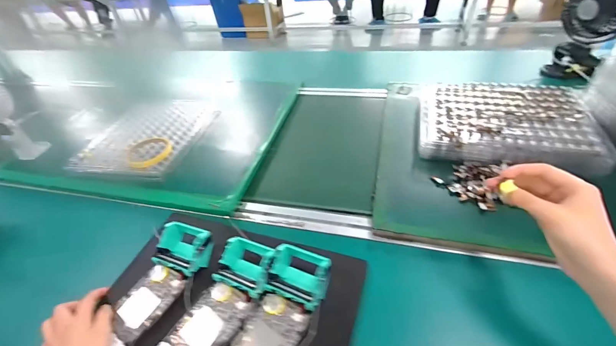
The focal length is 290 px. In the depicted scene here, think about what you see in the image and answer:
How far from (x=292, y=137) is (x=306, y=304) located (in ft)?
1.423

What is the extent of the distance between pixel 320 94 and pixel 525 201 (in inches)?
24.07

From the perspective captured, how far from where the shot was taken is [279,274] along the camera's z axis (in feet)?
1.296

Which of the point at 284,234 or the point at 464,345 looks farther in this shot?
the point at 284,234

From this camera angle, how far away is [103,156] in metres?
0.629

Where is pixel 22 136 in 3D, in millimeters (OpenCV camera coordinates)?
(-667, -85, 668)

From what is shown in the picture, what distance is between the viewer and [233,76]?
182.6 cm

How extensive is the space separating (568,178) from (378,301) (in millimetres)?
267

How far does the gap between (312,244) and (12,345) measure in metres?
0.579

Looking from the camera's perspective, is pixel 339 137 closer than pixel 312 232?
No

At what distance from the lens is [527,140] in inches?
19.52

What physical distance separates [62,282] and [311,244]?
0.573m

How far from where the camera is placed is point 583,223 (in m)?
0.267

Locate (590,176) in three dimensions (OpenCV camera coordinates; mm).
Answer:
(469, 6, 482)

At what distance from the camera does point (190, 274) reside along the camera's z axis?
0.395 meters

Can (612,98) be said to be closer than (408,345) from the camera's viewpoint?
No

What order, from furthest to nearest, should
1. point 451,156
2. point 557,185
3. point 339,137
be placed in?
1. point 339,137
2. point 451,156
3. point 557,185

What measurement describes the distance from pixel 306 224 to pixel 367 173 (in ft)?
0.812

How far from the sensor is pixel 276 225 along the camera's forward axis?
18.92 inches

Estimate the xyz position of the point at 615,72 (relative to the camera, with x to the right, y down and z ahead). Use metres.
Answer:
(0.583, -0.192, 0.548)

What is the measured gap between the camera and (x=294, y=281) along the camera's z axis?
0.386m

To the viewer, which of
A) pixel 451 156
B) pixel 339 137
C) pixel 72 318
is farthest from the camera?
pixel 339 137

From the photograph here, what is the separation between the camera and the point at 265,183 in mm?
693
